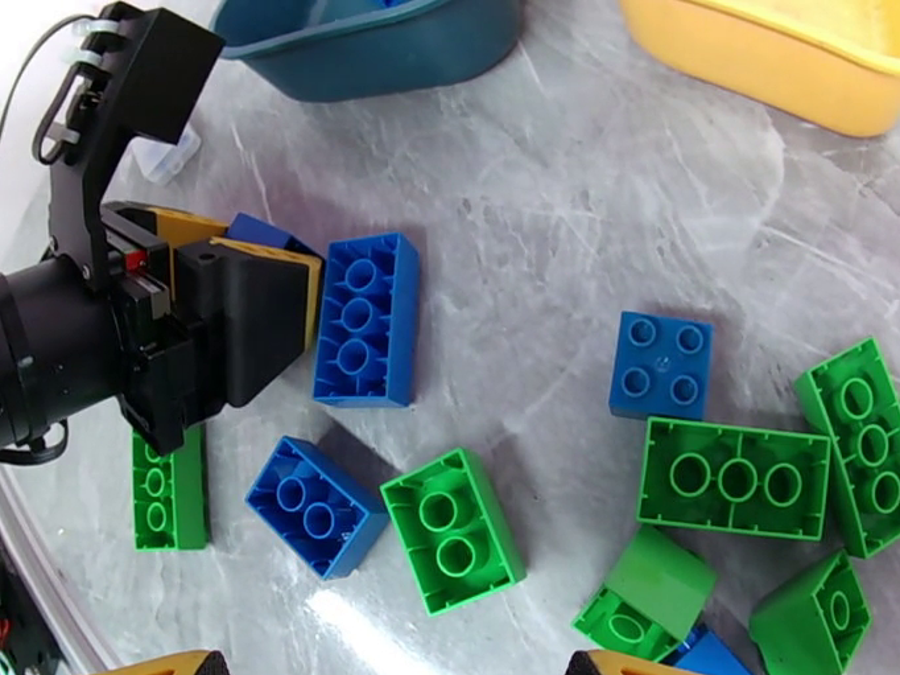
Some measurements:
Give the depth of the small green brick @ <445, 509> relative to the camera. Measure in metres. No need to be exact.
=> The small green brick @ <445, 509> lies at roughly 0.19 metres from the camera.
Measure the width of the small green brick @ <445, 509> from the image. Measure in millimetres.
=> A gripper closing on the small green brick @ <445, 509> needs an opening of about 34 millimetres.
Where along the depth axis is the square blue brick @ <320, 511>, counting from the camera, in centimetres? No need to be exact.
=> The distance from the camera to the square blue brick @ <320, 511> is 20 centimetres.
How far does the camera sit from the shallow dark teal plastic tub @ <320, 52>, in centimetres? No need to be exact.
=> The distance between the lens and the shallow dark teal plastic tub @ <320, 52> is 21 centimetres.
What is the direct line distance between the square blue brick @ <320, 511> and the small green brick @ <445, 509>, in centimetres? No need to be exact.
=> The estimated distance from the small green brick @ <445, 509> to the square blue brick @ <320, 511> is 5 centimetres.
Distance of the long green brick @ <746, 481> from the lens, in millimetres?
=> The estimated depth of the long green brick @ <746, 481> from the camera is 143 millimetres.
